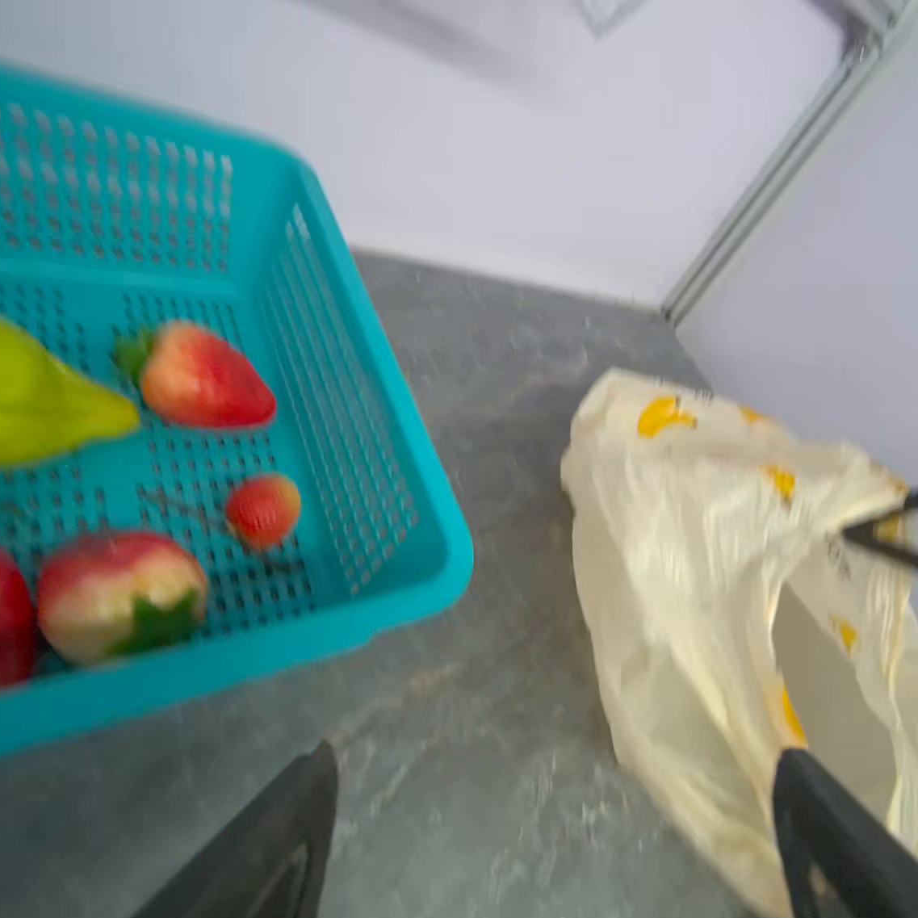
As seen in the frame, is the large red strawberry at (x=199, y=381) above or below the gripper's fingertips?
above

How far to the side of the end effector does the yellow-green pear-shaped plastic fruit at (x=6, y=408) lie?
left by 250 mm

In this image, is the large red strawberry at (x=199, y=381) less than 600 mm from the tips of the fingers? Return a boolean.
true

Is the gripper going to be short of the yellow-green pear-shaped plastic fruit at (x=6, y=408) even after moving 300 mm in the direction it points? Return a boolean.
false

